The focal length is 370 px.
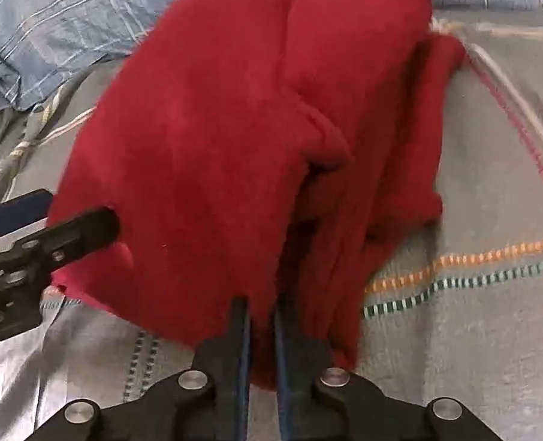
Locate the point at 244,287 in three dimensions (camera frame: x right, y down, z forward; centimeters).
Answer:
(-0.9, 2.3, 12.7)

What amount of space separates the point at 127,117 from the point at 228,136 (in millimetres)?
70

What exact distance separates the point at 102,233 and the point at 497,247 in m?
0.18

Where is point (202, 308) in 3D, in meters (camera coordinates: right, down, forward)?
(-0.027, 0.035, 0.142)

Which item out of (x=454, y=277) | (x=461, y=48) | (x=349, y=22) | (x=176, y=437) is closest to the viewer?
(x=176, y=437)

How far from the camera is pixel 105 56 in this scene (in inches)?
15.92

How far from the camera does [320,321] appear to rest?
133 millimetres

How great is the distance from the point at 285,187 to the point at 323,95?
0.05 m

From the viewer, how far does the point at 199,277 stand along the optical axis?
0.14 meters

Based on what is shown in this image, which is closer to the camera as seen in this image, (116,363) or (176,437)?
(176,437)

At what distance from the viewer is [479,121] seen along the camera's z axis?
17.9cm

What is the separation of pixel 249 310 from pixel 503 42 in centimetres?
26.4

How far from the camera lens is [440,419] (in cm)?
6.6

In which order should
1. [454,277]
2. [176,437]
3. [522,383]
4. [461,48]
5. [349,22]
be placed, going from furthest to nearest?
[461,48]
[349,22]
[454,277]
[522,383]
[176,437]

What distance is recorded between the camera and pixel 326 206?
0.14m

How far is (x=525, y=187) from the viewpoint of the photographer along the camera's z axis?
0.15 meters

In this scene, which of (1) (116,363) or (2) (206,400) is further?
(1) (116,363)

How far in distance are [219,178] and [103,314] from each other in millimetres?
121

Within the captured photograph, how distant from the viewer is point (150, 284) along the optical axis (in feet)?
0.51

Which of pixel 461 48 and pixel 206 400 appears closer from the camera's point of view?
pixel 206 400

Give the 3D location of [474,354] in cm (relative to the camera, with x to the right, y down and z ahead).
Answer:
(8.1, 5.3, 12.3)

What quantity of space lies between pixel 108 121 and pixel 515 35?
1.003ft

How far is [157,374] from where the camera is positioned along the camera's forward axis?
168mm
